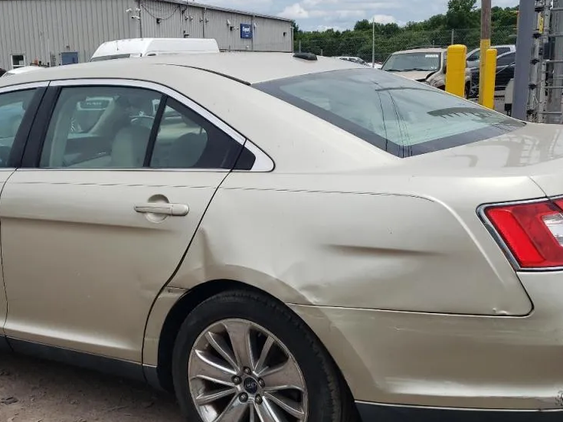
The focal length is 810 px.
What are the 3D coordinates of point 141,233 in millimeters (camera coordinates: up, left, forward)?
(-89, 565, 3252)

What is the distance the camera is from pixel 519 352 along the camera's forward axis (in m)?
2.54

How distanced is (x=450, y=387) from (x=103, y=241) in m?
1.54

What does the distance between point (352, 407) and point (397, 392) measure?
260 mm

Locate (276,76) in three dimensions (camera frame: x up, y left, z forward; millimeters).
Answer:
(566, 21, 3495)

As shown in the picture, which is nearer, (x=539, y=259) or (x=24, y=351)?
(x=539, y=259)

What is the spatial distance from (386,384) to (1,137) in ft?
7.61

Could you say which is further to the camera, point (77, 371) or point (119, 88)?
point (77, 371)

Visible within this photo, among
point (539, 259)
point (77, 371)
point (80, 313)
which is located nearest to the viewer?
point (539, 259)

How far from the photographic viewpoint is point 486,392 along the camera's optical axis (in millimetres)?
2613

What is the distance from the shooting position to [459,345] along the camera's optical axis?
2.61 m

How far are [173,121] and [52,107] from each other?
30.2 inches

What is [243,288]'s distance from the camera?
3006 millimetres

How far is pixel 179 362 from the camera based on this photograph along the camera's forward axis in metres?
3.21

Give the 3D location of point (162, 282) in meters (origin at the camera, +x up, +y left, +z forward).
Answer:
(-0.29, 0.47, 3.19)

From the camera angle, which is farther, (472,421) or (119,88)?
(119,88)

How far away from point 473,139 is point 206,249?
1.18 meters

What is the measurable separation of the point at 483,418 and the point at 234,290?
0.99 m

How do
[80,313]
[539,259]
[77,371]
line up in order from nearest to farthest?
[539,259], [80,313], [77,371]

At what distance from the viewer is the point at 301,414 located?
116 inches

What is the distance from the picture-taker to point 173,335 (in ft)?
10.8

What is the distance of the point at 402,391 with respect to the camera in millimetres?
2719

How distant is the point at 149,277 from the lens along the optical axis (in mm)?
3231
